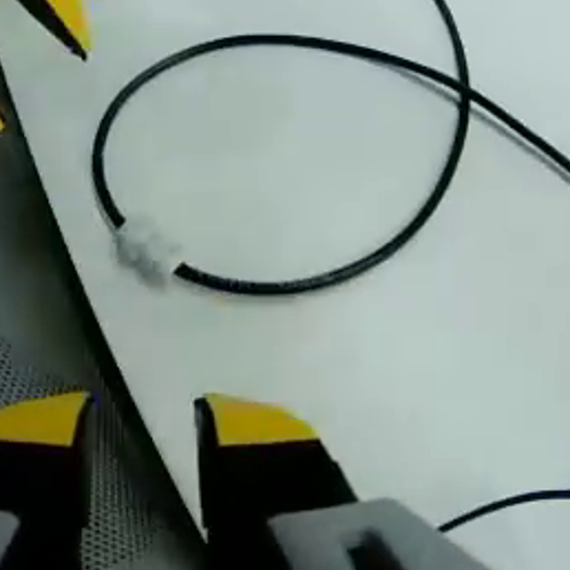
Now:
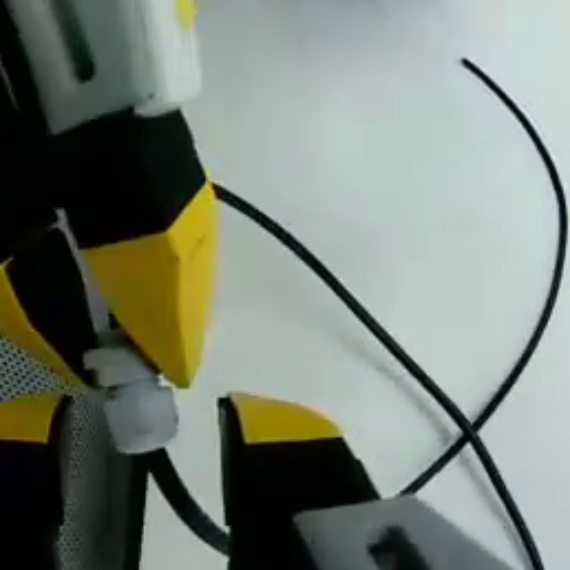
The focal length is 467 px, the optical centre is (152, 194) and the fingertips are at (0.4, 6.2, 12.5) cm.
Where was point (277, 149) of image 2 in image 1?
[110, 12]
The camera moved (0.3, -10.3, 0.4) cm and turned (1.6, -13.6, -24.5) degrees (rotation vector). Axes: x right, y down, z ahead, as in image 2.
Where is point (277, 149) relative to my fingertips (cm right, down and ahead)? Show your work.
Same point in image 1: (110, 12)
Lens distortion: too large to triangulate
Depth: about 34.4 cm
Right of the camera: about 9.4 cm
Down from the camera: about -3.5 cm
Offset = (right, down, depth) - fingertips = (9.4, -3.5, 34.4) - (0.4, 6.2, 12.5) = (9.0, -9.7, 21.9) cm
Between the fingers? no
